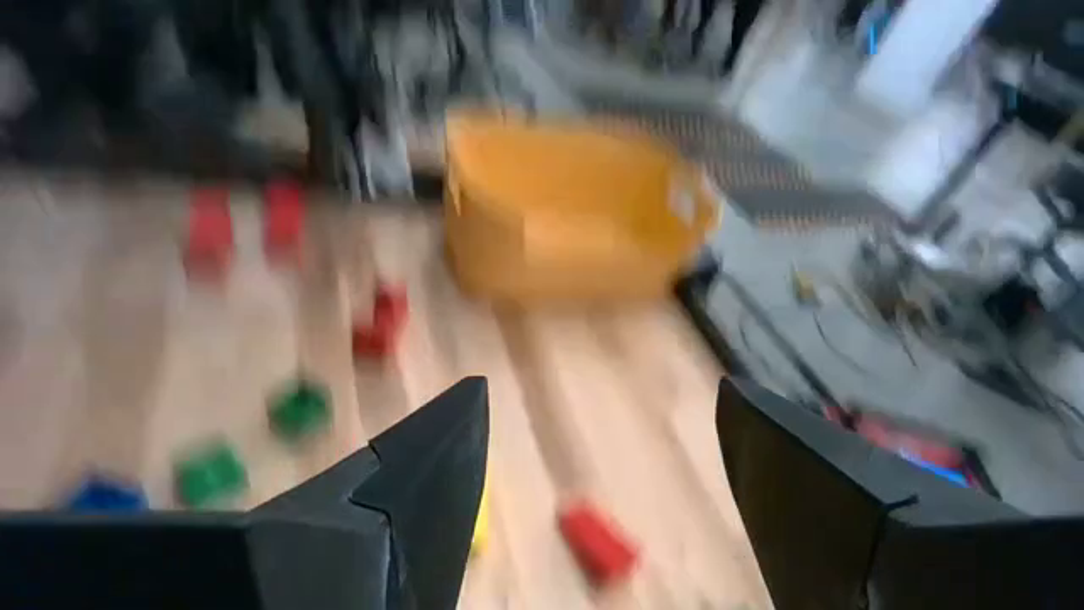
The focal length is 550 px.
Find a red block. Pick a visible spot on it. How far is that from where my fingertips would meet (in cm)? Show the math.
Where the fingertips would meet: at (603, 401), depth ≈ 10.9 cm
Red block: at (603, 551), depth ≈ 36.4 cm
Forward = object depth - fingertip depth = 36.4 - 10.9 = 25.5 cm
Right of the fingertips ≈ 2.5 cm
Down from the fingertips ≈ 14.4 cm
Total distance = √(forward² + right² + down²) = √(25.5² + 2.5² + 14.4²) = 29.4 cm
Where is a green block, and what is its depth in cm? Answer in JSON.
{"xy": [209, 473], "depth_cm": 32.9}
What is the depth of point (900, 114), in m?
4.409
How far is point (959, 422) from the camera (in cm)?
215.9
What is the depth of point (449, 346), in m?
0.490
